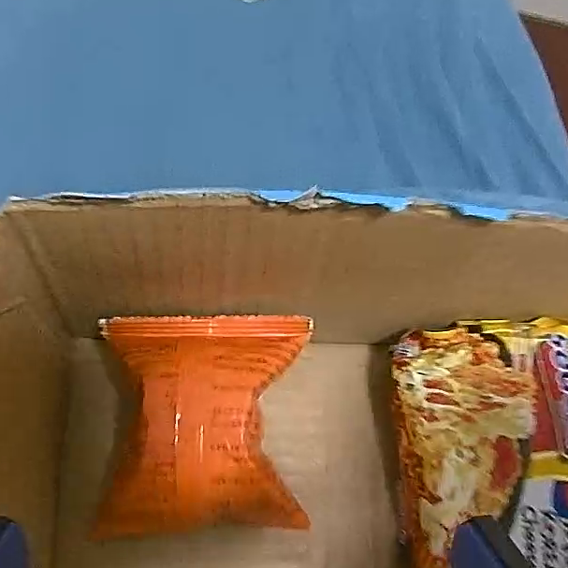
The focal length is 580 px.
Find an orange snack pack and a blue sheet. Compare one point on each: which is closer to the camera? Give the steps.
Orange snack pack: pixel (194, 465), depth ~ 20.6 cm
Blue sheet: pixel (48, 38), depth ~ 74.1 cm
Depths: 20.6 < 74.1
Closer to the camera: orange snack pack
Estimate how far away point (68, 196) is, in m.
0.174
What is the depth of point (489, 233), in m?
0.188
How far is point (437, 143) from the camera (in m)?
0.712
